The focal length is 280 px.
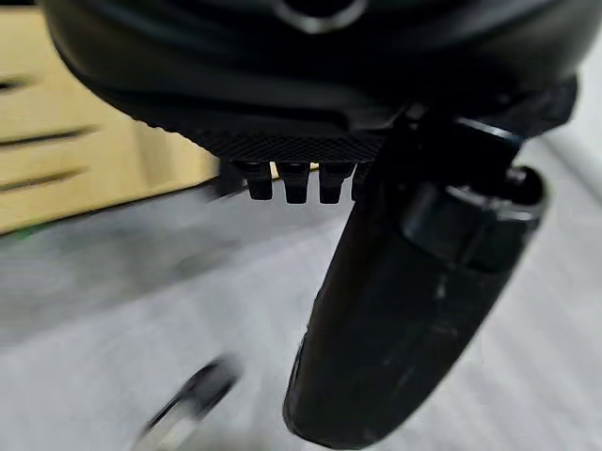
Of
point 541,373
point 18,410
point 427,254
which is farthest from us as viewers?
point 541,373

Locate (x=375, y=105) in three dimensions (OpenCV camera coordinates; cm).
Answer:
(1.3, -2.7, 6.0)

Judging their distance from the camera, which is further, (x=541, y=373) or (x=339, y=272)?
(x=541, y=373)

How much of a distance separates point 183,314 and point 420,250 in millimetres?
613

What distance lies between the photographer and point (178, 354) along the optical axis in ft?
1.812

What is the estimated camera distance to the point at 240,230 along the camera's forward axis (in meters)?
0.684

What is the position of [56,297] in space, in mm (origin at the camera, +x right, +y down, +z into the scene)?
(-483, 113, 530)

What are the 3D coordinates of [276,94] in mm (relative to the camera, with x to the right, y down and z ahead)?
(-8, -29, 57)

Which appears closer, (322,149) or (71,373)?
(322,149)

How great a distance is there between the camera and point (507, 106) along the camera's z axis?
2.40 inches

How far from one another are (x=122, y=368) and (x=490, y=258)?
64.5 centimetres

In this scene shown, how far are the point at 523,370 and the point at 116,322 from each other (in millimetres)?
985

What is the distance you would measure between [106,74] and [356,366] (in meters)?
0.089

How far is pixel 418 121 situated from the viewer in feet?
0.204

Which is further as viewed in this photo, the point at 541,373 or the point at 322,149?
the point at 541,373

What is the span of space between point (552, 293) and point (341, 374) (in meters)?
1.139

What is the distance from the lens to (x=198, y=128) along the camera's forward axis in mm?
68

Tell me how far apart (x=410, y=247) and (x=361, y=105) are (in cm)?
3.3

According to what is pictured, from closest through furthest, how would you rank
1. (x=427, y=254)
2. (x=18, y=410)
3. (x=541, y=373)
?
(x=427, y=254), (x=18, y=410), (x=541, y=373)

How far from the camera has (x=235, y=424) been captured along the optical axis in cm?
53.6

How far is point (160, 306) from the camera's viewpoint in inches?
22.60

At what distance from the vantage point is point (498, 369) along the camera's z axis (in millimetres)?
746

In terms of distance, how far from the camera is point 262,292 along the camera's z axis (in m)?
0.643
